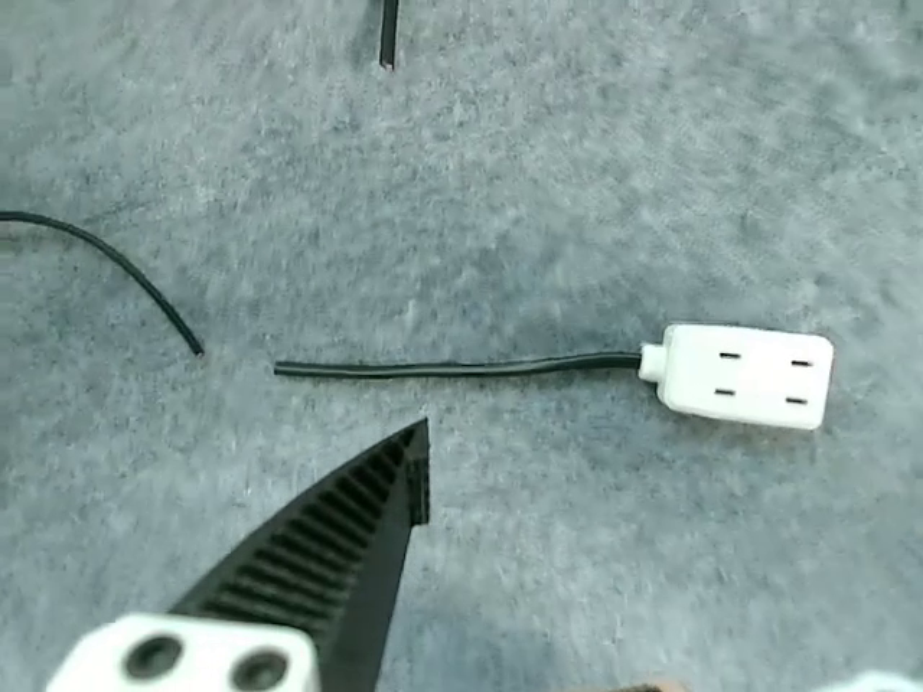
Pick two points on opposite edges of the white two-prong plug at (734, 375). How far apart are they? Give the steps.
Physical size ≈ 2.9 cm
Opposite edges: (730, 420), (740, 328)
Size in pixels = sqrt((740 - 730)^2 + (420 - 328)^2) = 93 px
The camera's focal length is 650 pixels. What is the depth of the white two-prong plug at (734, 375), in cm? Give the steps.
Distance from the camera = focal length * physical size / size in pixels = 650 * 2.9 / 93 = 20.3 cm
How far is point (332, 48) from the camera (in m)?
0.233
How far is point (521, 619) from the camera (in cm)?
23.8
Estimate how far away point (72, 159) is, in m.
0.248
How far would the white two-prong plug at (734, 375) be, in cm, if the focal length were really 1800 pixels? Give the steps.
Distance from the camera = focal length * physical size / size in pixels = 1800 * 2.9 / 93 = 56.1 cm
